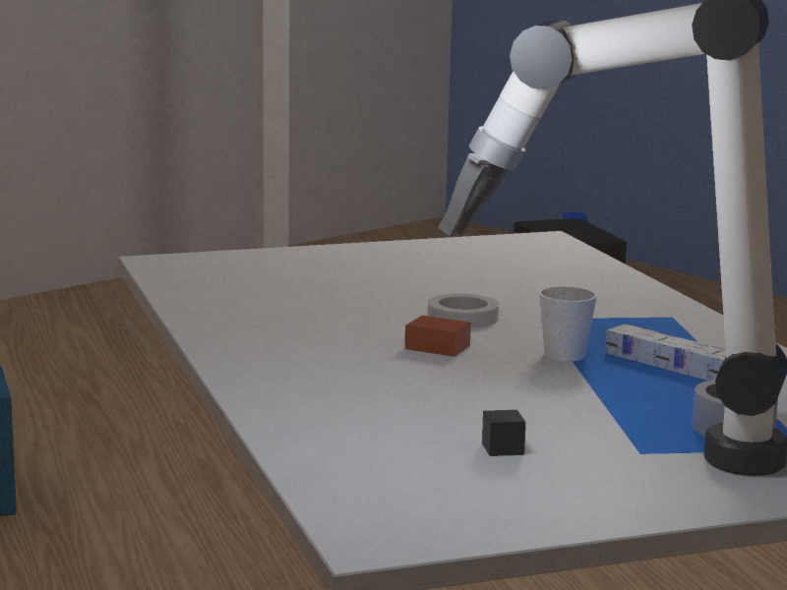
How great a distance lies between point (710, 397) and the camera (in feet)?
6.226

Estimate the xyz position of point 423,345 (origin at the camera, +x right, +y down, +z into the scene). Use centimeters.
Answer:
(4.3, 7.3, 221.2)

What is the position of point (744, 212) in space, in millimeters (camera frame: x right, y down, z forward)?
(393, -92, 1726)

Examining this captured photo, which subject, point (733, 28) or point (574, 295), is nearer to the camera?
point (733, 28)

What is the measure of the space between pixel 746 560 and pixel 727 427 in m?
1.639

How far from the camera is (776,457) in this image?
1780mm

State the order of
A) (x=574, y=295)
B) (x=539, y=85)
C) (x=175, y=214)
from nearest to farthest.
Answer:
1. (x=539, y=85)
2. (x=574, y=295)
3. (x=175, y=214)

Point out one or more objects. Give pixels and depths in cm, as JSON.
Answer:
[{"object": "box", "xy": [438, 335], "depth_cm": 219.8}, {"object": "cup", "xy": [566, 321], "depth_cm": 216.1}]

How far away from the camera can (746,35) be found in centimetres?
166.6

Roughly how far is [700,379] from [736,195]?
1.510 feet

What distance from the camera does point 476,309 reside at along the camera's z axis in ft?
7.712

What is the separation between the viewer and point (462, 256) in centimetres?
277.6

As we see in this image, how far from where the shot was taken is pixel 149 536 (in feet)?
11.150

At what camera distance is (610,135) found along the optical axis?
5913 millimetres

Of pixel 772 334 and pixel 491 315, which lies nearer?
pixel 772 334

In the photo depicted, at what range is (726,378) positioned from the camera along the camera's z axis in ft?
5.794

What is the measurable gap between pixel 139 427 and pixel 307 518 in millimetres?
2492

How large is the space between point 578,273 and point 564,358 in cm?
50.9
